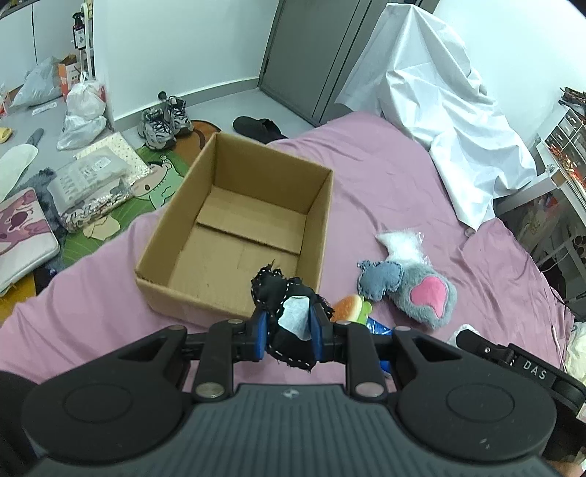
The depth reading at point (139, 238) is 30 centimetres.
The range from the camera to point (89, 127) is 83 centimetres.
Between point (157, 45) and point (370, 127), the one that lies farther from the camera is point (157, 45).
